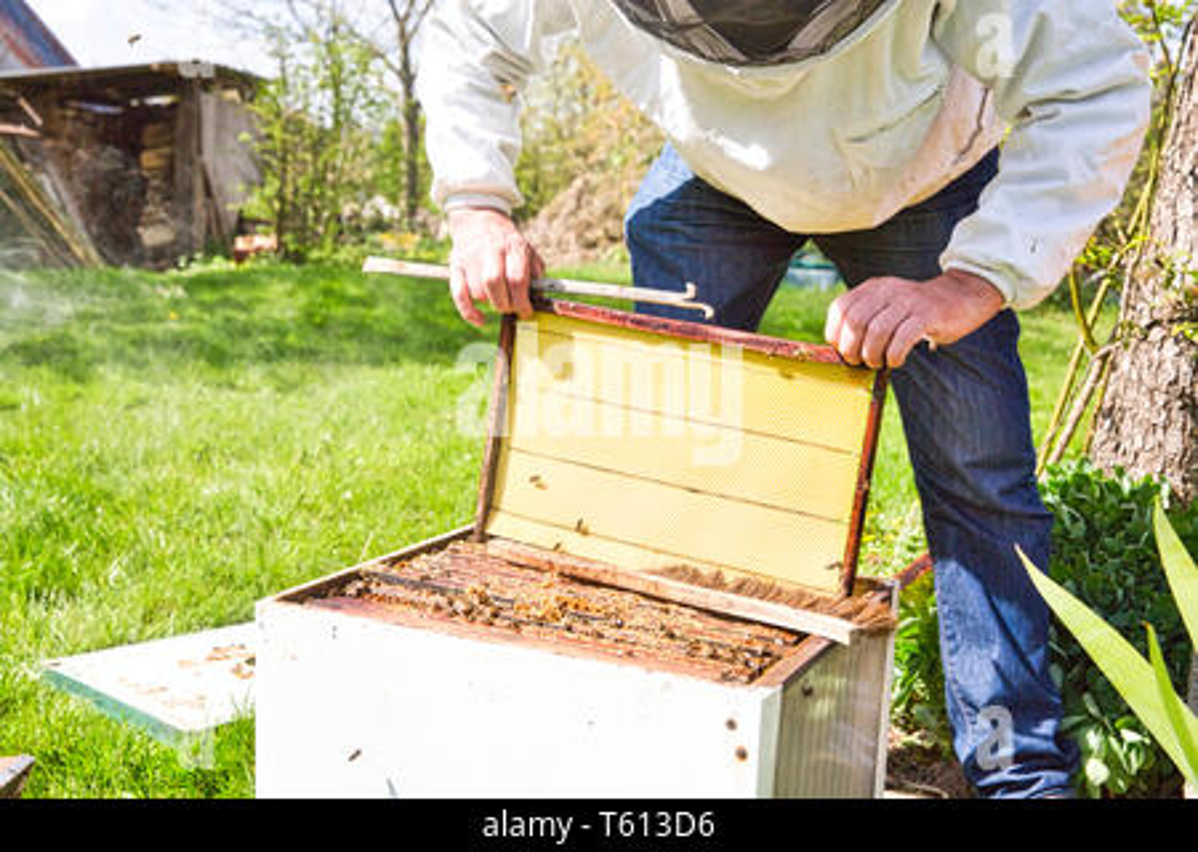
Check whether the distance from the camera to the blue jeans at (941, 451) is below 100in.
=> Yes
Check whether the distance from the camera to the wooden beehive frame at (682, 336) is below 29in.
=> No
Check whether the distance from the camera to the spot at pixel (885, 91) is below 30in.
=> No
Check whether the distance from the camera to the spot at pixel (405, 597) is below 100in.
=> Yes
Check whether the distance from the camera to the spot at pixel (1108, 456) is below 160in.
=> Yes
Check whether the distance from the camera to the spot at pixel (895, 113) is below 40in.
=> No
